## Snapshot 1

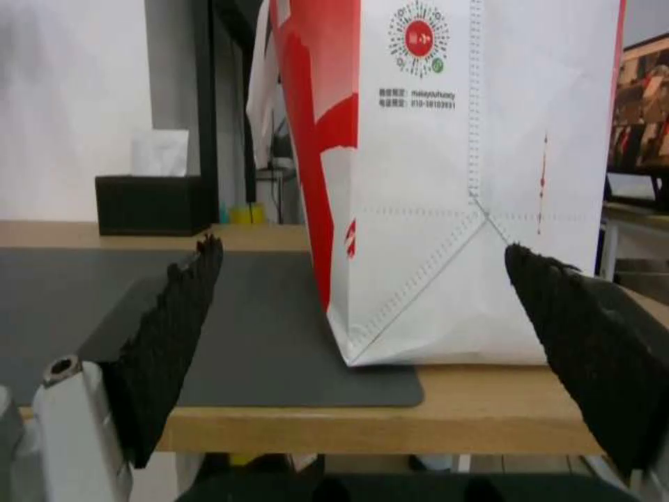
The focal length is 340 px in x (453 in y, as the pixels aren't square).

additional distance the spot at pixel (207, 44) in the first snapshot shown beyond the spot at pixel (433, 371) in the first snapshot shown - 24.4 in.
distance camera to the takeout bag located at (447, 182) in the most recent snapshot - 10.0 in.
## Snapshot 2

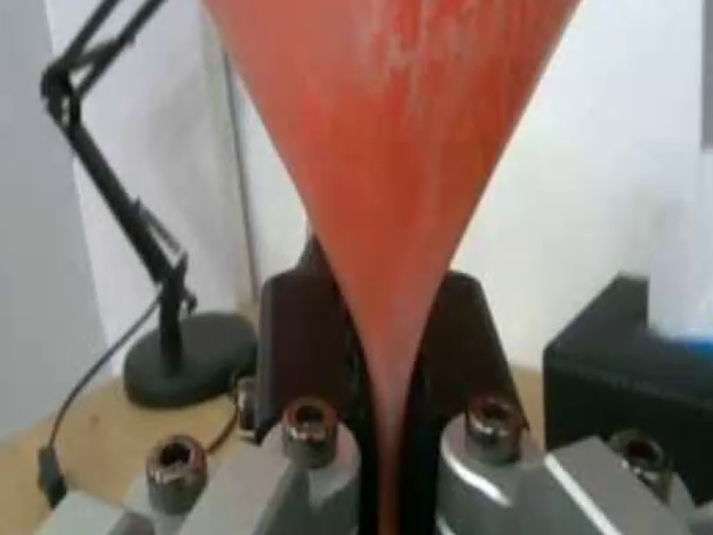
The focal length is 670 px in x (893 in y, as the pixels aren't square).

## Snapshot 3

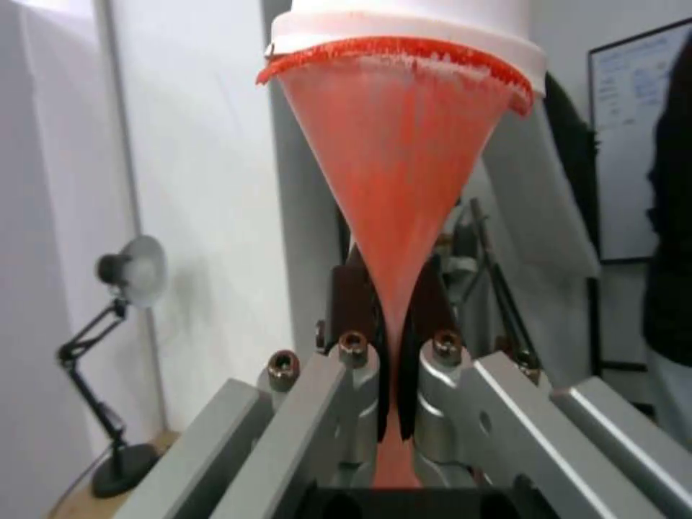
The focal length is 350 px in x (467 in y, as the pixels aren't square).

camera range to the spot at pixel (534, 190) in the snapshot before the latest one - 22.2 in.
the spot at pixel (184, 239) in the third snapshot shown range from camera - 35.3 in.
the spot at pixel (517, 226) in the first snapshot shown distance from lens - 10.3 in.
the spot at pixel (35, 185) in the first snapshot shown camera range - 33.7 in.
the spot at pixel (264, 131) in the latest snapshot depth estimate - 28.4 in.
